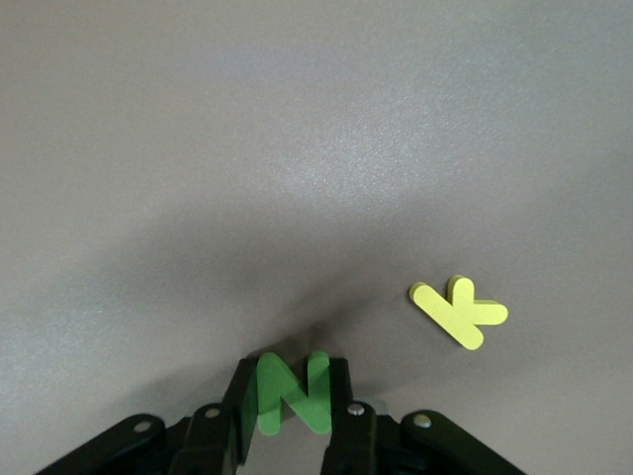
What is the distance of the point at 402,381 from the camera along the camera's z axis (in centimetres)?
15.5

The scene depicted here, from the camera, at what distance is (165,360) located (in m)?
0.16

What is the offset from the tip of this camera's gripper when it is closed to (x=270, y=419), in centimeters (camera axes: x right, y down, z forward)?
(-0.8, 1.2, -1.2)

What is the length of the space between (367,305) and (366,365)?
25mm

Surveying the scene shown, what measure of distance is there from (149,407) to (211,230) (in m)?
0.08

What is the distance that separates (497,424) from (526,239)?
7.6cm

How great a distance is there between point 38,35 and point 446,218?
176 millimetres

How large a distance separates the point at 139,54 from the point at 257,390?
140 mm

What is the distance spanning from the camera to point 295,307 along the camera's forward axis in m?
0.15

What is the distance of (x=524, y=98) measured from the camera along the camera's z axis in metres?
0.15

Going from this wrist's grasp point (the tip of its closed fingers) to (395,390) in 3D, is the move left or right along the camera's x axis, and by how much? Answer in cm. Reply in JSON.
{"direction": "right", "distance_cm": 4.2}

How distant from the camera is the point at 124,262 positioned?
0.506 feet

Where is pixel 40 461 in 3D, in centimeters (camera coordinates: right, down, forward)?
(-11.7, 9.4, 16.0)

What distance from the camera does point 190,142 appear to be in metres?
0.15

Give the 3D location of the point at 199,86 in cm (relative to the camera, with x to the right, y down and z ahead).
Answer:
(-4.7, -6.0, 14.9)

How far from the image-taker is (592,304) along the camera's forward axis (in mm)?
152

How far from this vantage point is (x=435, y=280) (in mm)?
152

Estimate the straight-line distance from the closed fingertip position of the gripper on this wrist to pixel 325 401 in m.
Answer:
0.02

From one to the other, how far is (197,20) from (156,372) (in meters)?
0.14

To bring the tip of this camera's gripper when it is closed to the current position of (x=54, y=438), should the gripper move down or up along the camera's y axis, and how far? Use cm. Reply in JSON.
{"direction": "down", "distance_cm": 2.4}

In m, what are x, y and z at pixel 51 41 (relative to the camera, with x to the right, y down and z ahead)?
(-0.105, -0.078, 0.149)

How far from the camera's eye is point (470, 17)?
0.478 feet
